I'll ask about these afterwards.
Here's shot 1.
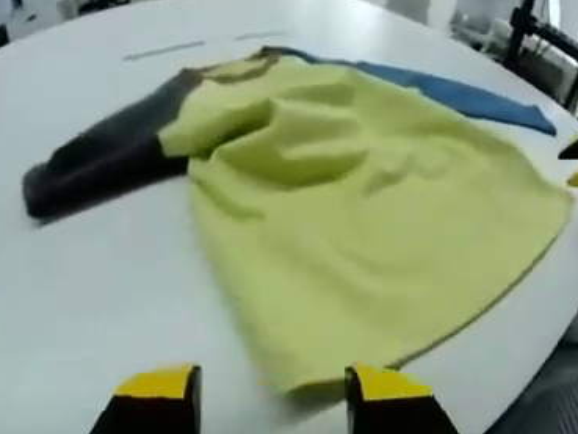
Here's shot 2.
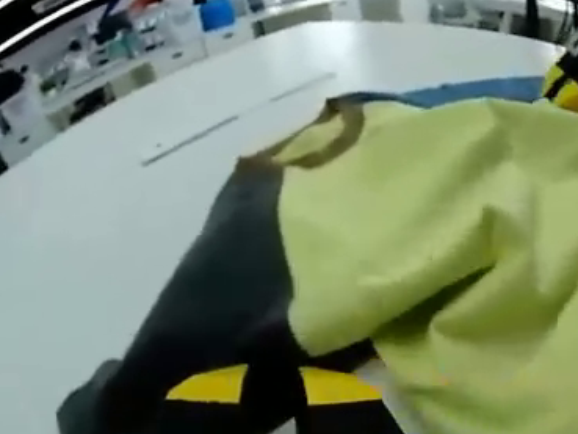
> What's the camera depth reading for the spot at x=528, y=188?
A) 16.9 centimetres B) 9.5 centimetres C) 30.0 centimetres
A) 16.9 centimetres
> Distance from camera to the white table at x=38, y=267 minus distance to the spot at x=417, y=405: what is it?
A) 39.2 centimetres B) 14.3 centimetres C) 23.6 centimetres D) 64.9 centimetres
B) 14.3 centimetres
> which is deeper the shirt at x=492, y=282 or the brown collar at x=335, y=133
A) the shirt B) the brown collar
B) the brown collar
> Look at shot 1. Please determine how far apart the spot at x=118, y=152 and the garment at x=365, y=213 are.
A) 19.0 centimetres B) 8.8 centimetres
A) 19.0 centimetres
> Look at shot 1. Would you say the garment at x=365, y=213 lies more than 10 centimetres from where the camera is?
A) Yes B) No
A) Yes
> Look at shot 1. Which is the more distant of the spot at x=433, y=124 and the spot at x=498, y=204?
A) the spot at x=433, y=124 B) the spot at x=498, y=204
A) the spot at x=433, y=124
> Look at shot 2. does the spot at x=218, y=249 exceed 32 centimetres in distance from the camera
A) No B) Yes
A) No
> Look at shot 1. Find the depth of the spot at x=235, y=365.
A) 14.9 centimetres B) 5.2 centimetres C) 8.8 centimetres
A) 14.9 centimetres
